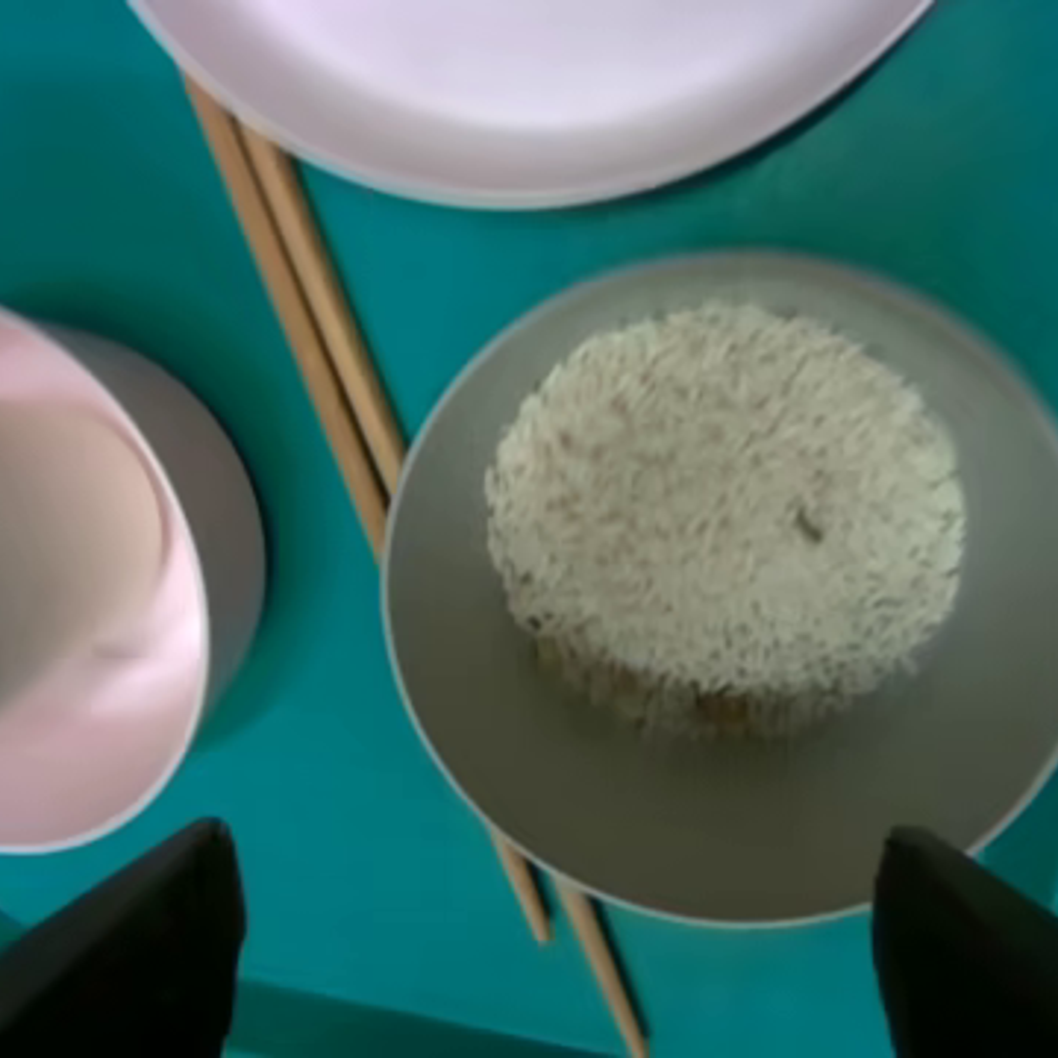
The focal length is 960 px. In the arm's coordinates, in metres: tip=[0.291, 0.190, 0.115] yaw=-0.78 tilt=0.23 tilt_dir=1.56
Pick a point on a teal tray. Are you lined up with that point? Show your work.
Teal tray: pixel (1027, 171)
Spot straight below the gripper: (641, 560)
Gap right in the picture: about 0.070 m
Gap up in the picture: about 0.077 m
Picture right, in the arm's axes = (cos(yaw), sin(yaw)) = (cos(-0.78), sin(-0.78)) = (0.711, -0.703)
Picture up, in the arm's axes = (-sin(yaw), cos(yaw)) = (0.703, 0.711)
Move = gap right * picture right + gap up * picture up = 0.070 * (0.711, -0.703) + 0.077 * (0.703, 0.711) = (0.104, 0.006) m
Goal = tip + move = (0.291, 0.190) + (0.104, 0.006) = (0.395, 0.196) m
Length of the move = sqrt(0.104^2 + 0.006^2) = 0.104 m
Lined up (within 0.02 m)? 0.104 >= 0.02, so no
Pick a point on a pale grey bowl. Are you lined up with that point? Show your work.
Pale grey bowl: pixel (715, 833)
Spot straight below the gripper: (641, 560)
Gap right in the picture: about 0.018 m
Gap up in the picture: about -0.052 m
Picture right, in the arm's axes = (cos(yaw), sin(yaw)) = (cos(-0.78), sin(-0.78)) = (0.711, -0.703)
Picture up, in the arm's axes = (-sin(yaw), cos(yaw)) = (0.703, 0.711)
Move = gap right * picture right + gap up * picture up = 0.018 * (0.711, -0.703) + (-0.052) * (0.703, 0.711) = (-0.024, -0.050) m
Goal = tip + move = (0.291, 0.190) + (-0.024, -0.050) = (0.267, 0.140) m
Length of the move = sqrt((-0.024)^2 + (-0.050)^2) = 0.055 m
Lined up (within 0.02 m)? 0.055 >= 0.02, so no
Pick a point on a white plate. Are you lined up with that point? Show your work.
White plate: pixel (506, 104)
Spot straight below the gripper: (641, 560)
Gap right in the picture: about -0.030 m
Gap up in the picture: about 0.090 m
Picture right, in the arm's axes = (cos(yaw), sin(yaw)) = (cos(-0.78), sin(-0.78)) = (0.711, -0.703)
Picture up, in the arm's axes = (-sin(yaw), cos(yaw)) = (0.703, 0.711)
Move = gap right * picture right + gap up * picture up = -0.030 * (0.711, -0.703) + 0.090 * (0.703, 0.711) = (0.042, 0.085) m
Goal = tip + move = (0.291, 0.190) + (0.042, 0.085) = (0.333, 0.275) m
Length of the move = sqrt(0.042^2 + 0.085^2) = 0.095 m
Lined up (within 0.02 m)? 0.095 >= 0.02, so no
